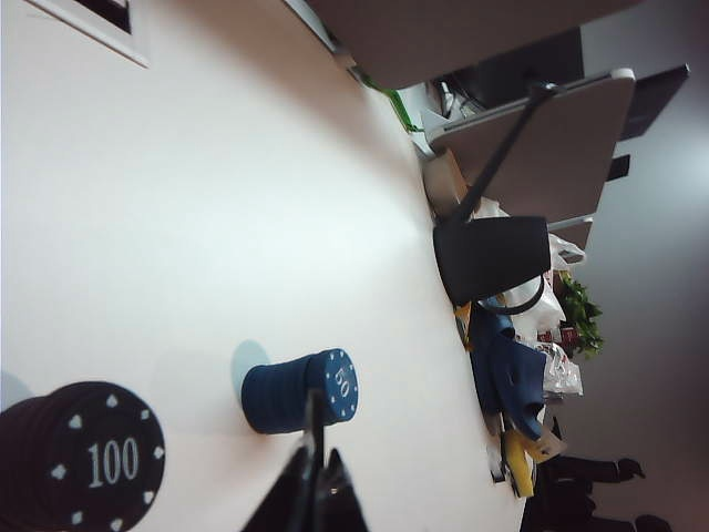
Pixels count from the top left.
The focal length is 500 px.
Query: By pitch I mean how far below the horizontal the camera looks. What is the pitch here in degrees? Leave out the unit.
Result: 22
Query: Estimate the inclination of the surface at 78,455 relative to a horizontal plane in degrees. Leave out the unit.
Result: 5
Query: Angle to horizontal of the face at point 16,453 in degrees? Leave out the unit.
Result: 84
